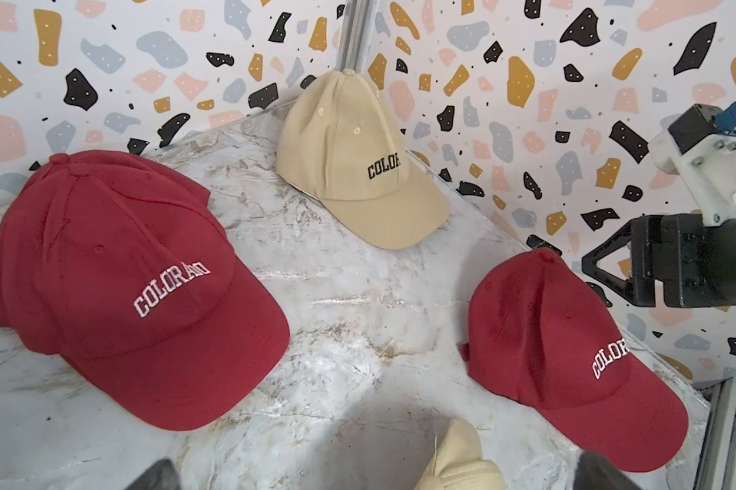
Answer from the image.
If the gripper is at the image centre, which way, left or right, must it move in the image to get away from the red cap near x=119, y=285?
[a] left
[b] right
b
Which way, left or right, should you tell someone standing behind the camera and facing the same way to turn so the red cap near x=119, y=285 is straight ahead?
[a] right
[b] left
b
